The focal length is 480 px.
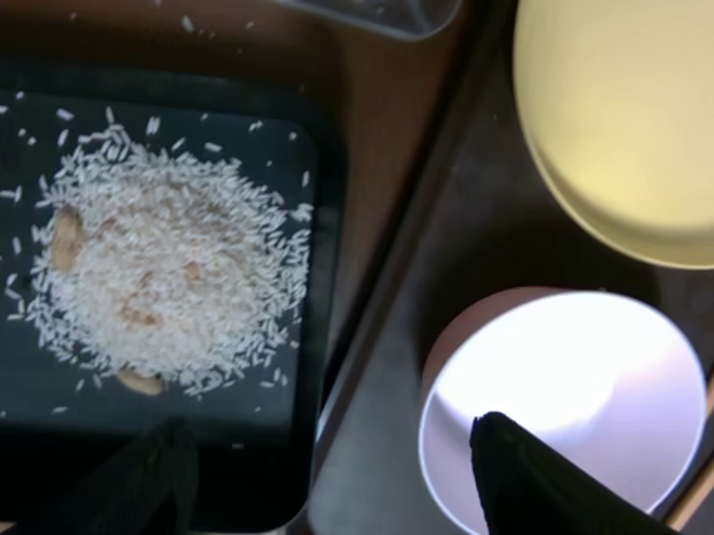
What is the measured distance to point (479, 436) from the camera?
0.10 m

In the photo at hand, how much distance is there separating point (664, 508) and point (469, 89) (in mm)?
253

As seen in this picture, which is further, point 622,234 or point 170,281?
point 622,234

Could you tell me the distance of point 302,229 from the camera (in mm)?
217

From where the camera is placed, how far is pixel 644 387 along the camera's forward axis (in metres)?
0.23

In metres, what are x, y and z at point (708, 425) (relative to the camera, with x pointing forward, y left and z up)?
(0.266, -0.187, -0.085)

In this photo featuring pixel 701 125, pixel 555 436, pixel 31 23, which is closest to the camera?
pixel 31 23

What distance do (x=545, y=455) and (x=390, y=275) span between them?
0.510 ft

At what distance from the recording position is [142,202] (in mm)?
200

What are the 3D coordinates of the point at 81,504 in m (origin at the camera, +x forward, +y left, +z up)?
(0.058, 0.035, -0.030)

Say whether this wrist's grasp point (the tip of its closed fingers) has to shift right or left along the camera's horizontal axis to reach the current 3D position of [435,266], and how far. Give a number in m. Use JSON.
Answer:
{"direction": "right", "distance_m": 0.042}

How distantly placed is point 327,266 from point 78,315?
0.12 meters

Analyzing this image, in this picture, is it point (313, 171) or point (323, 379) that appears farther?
point (323, 379)

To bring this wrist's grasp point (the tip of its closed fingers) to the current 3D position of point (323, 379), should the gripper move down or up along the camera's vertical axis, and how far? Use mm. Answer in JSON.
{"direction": "down", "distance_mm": 21}

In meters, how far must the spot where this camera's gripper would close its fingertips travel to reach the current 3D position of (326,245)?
0.13

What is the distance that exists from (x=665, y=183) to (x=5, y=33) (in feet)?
0.96

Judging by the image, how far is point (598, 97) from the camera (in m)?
0.21

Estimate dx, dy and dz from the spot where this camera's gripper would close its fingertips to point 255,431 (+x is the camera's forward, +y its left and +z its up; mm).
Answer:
(145, 45, -49)

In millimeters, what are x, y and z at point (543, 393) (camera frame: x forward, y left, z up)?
(249, -94, -64)

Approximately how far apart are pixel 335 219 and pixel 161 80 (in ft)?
0.30

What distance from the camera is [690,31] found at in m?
0.21

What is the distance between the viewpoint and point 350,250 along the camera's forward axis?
0.731 ft

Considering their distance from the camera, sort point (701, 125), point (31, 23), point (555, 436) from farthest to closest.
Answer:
point (555, 436) > point (701, 125) > point (31, 23)

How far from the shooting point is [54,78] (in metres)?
0.19

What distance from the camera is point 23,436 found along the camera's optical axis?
0.743 feet

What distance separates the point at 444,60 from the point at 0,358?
0.796 feet
